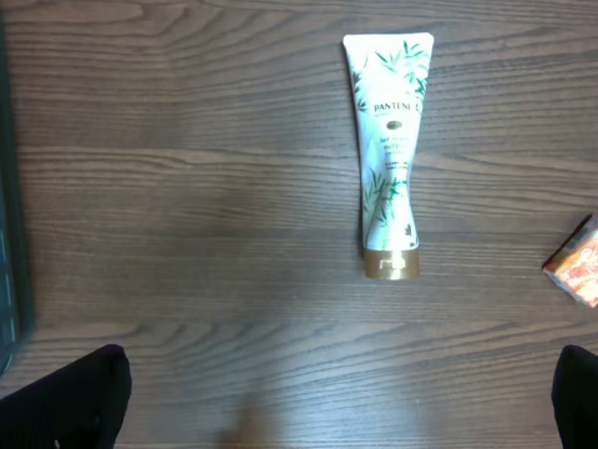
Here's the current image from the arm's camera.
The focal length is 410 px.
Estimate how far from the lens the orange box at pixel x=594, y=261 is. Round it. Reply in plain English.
About 34 centimeters from the camera.
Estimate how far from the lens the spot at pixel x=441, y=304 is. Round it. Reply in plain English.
About 38 centimeters from the camera.
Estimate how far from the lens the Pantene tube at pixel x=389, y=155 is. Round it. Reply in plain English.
About 34 centimeters from the camera.
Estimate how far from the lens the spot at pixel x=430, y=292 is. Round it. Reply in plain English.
About 38 centimeters from the camera.
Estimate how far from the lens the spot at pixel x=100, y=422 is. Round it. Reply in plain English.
About 9 centimeters from the camera.
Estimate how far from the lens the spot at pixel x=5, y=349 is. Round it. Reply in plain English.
About 34 centimeters from the camera.
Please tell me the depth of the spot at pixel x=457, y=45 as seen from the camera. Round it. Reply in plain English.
It's roughly 36 centimeters from the lens.
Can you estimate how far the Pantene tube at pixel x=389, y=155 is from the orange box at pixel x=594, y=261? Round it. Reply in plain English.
It comes to 21 centimeters.
